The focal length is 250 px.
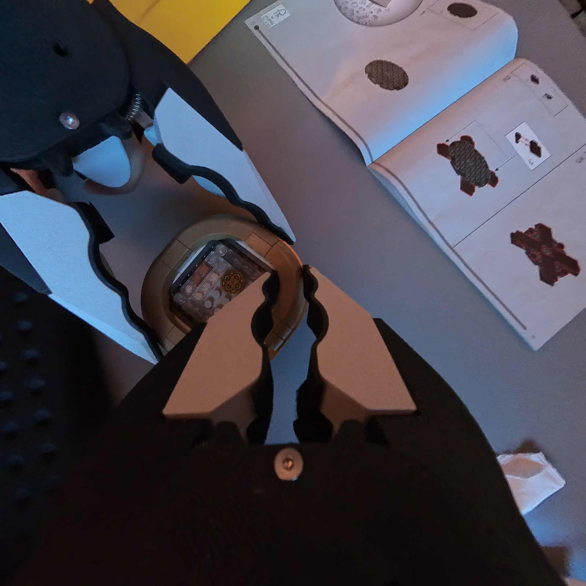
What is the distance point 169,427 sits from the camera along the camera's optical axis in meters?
0.06

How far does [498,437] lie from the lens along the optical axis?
17.9 centimetres

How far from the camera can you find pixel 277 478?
4.9 cm

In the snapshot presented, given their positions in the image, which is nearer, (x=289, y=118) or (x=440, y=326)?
(x=440, y=326)

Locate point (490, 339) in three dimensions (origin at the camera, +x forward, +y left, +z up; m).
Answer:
(0.190, -0.153, -0.036)

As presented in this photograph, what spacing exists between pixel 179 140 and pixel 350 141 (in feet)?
0.52

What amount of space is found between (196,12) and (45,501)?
0.38 m

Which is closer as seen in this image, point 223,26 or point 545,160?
point 545,160

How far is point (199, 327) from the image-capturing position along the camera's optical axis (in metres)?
0.09

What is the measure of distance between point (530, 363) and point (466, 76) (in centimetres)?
24.8

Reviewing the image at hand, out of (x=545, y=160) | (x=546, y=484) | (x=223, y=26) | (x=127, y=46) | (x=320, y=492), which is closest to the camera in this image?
(x=320, y=492)

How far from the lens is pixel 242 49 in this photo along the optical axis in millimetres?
235

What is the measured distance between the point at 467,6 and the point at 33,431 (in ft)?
1.61

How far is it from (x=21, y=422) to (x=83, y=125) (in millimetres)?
196

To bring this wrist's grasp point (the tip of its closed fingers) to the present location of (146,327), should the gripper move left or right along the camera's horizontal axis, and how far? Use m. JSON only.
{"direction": "left", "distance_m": 0.080}

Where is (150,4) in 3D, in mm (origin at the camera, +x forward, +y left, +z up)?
(179, 104, 211)

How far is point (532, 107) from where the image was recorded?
0.21m

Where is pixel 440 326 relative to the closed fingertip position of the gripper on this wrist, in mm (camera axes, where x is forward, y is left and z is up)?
(39, -117, -39)

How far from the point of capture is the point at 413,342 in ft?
0.63

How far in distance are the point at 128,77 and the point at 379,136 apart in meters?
0.18

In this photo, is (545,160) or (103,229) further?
(545,160)

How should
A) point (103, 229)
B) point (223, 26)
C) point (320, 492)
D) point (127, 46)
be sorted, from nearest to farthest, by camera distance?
1. point (320, 492)
2. point (127, 46)
3. point (103, 229)
4. point (223, 26)

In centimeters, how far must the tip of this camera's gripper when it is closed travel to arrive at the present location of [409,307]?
10.6

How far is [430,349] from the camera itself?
7.48 inches

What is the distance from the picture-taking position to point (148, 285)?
5.89 inches

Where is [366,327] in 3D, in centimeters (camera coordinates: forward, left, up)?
(9.1, -2.7, -1.3)

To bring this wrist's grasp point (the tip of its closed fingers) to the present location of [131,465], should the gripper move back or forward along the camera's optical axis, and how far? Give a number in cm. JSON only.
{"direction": "back", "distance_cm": 10.0}
